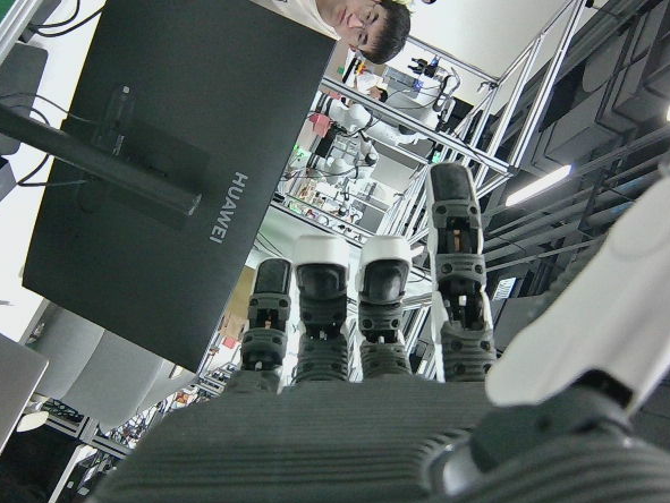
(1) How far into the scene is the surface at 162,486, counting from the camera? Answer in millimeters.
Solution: The depth is 83 millimeters.
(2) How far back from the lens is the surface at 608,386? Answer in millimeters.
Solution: About 75 millimeters from the camera.
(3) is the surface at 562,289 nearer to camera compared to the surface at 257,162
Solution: Yes.
